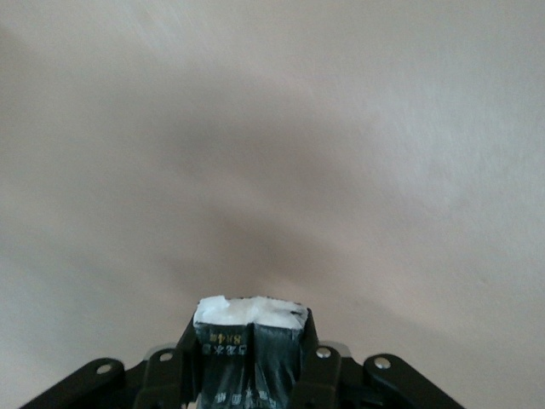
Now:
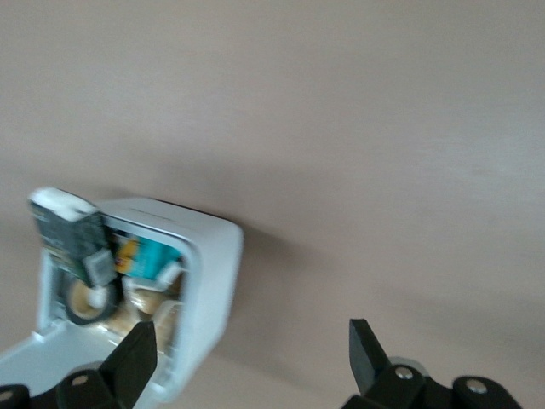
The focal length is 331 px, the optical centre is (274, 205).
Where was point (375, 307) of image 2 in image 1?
[69, 133]
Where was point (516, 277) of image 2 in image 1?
[259, 115]
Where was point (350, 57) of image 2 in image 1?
out of view
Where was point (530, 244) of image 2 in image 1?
[287, 62]
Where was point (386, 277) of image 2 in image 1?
[86, 86]
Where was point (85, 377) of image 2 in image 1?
on the gripper
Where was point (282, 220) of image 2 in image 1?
out of view
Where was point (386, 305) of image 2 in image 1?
[83, 132]
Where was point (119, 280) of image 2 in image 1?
out of view
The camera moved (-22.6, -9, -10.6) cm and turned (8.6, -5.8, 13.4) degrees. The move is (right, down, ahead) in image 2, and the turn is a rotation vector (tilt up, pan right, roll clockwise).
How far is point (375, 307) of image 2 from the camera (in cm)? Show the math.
Match in image 1: (69, 133)
Lens distortion: small
Without the rotation = (69, 133) rotated by (-8.6, 5.8, -13.4) degrees = (110, 228)
Disparity in x = 110 - 375 = -265 px
Pixels from centre = 110 - 274 = -164 px
Depth = (focal length · move right - pixels from centre · move ahead) / disparity = (331 · (-22.6) - (-164) · (-10.6)) / (-265) = (-7480.6 - 1738.4) / (-265) = -9219 / (-265) = 34.8 cm
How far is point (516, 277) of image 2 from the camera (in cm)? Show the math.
Match in image 1: (259, 115)
Lens distortion: small
Without the rotation = (259, 115) rotated by (-8.6, 5.8, -13.4) degrees = (278, 168)
Disparity in x = 278 - 516 = -238 px
Pixels from centre = 278 - 274 = 4 px
Depth = (focal length · move right - pixels from centre · move ahead) / disparity = (331 · (-22.6) - 4 · (-10.6)) / (-238) = (-7480.6 - (-42.4)) / (-238) = -7438.2 / (-238) = 31.3 cm
